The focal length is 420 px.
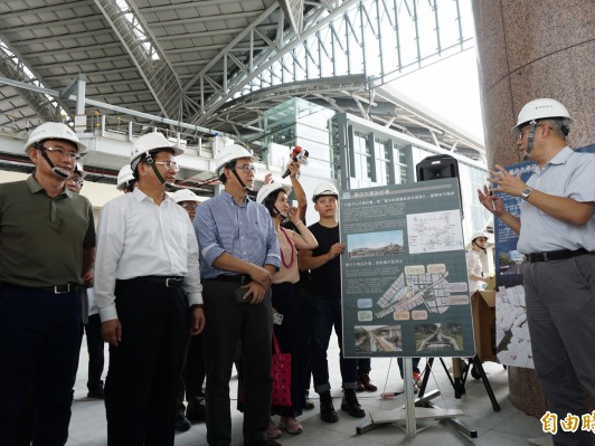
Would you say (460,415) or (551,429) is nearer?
(551,429)

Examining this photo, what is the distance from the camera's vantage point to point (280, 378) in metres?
2.93

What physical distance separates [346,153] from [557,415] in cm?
1800

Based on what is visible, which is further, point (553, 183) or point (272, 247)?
point (272, 247)

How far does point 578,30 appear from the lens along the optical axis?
9.52ft

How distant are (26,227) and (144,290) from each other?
629 millimetres

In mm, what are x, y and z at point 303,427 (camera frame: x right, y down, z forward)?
(46, 1488, 3060)

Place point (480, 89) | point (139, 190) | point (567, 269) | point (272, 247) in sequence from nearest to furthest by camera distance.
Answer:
1. point (567, 269)
2. point (139, 190)
3. point (272, 247)
4. point (480, 89)

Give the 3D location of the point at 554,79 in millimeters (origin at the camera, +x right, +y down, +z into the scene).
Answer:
(1829, -1019, 2964)

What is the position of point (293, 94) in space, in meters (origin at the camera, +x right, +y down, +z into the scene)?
(-0.19, -6.61, 21.65)

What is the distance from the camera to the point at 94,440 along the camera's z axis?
9.55 ft

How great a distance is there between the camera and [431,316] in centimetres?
283

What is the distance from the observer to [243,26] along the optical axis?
18.1 meters

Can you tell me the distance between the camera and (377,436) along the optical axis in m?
2.83

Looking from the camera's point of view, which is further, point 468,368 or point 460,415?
point 468,368

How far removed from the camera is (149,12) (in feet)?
54.4

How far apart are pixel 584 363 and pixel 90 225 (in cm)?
268

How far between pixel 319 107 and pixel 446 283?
1792cm

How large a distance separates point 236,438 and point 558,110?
2.81m

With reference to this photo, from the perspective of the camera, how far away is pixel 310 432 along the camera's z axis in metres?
2.97

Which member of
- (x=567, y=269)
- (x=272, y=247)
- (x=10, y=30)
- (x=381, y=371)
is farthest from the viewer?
(x=10, y=30)

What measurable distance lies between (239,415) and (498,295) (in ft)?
7.31

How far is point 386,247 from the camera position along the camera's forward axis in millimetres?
3004
